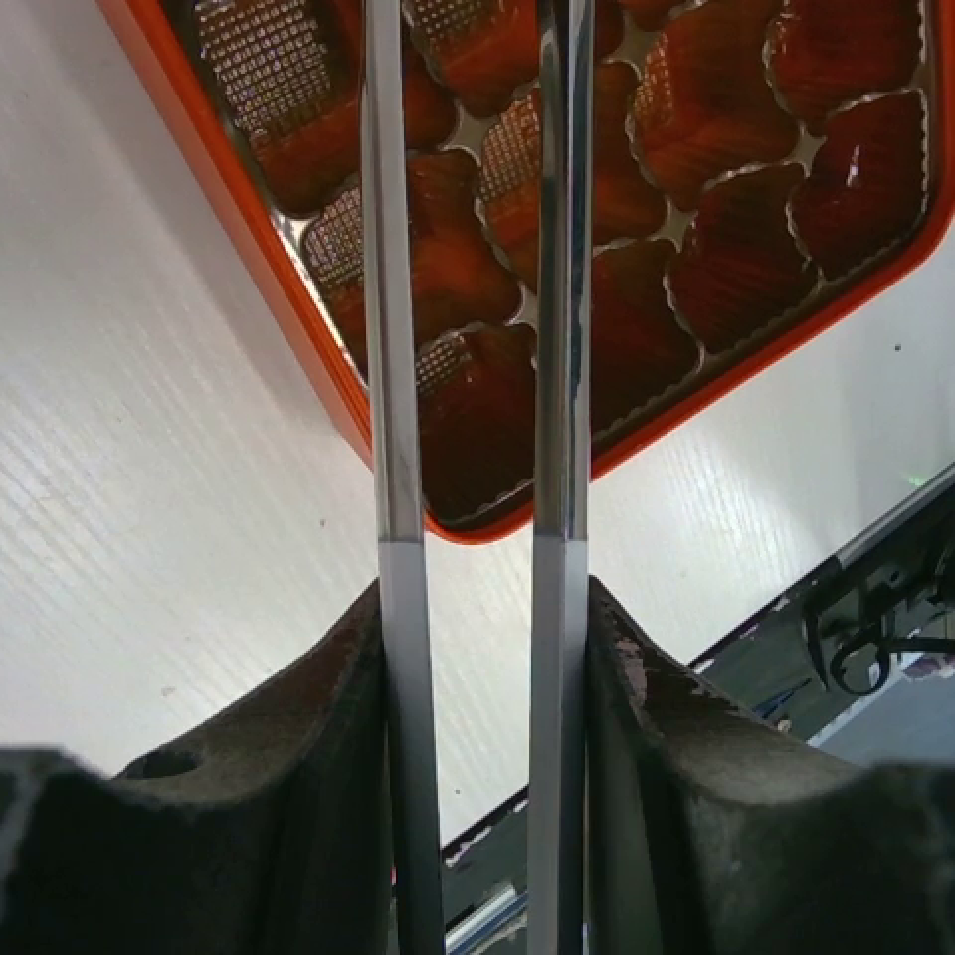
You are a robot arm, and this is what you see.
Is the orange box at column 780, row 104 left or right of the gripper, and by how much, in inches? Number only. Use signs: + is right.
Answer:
+3.0
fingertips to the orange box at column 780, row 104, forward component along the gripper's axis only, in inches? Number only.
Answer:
5.3
